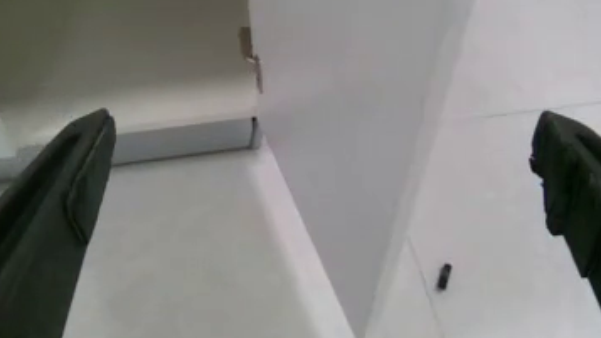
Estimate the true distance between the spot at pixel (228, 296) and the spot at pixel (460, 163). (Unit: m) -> 0.424 m or so.
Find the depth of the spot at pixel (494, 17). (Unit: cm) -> The spot at pixel (494, 17) sits about 110.9 cm away.
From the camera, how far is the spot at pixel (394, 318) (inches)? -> The depth is 29.0 in.
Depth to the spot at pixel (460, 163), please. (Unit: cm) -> 88.8 cm.
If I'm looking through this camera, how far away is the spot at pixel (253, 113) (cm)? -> 83.0 cm, roughly.
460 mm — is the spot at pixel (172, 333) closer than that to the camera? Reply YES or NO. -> NO
